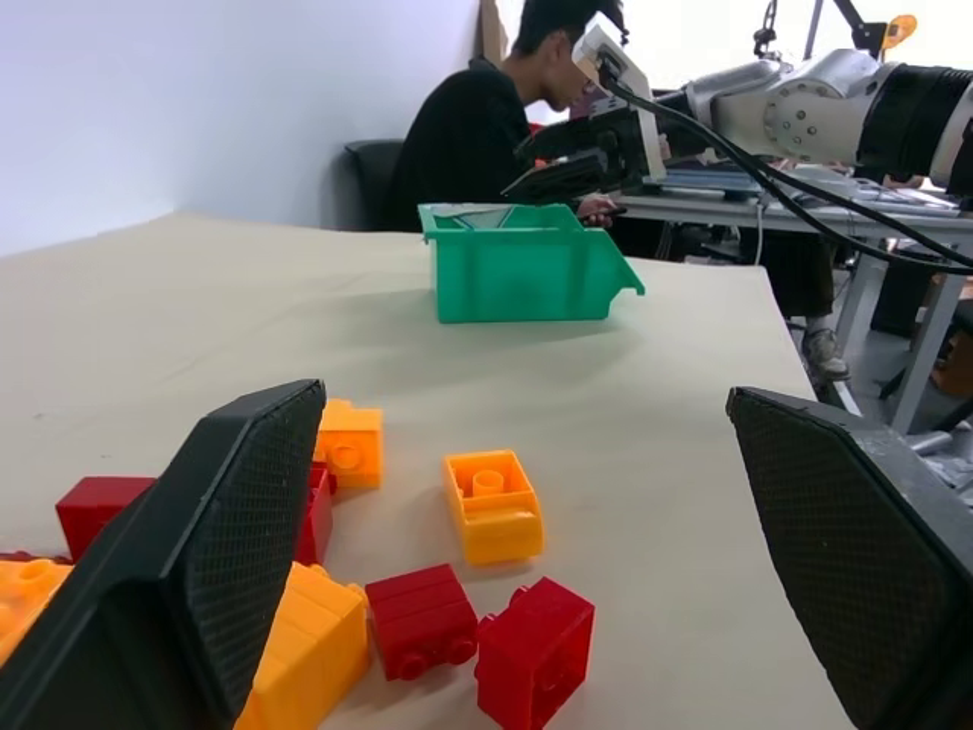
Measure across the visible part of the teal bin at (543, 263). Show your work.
Actual span ≈ 14.6 cm
Edge pixels: (434, 263), (627, 263)
Apparent span = 627 − 434 = 193 px
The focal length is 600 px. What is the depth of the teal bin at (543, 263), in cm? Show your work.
Depth = focal length × actual span ÷ apparent span = 600 × 14.6 ÷ 193 = 45.4 cm
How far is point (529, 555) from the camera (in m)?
0.233
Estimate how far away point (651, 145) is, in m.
0.412
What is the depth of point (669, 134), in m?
0.410
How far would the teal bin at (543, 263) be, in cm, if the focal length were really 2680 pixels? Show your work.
Depth = focal length × actual span ÷ apparent span = 2680 × 14.6 ÷ 193 = 202.7 cm
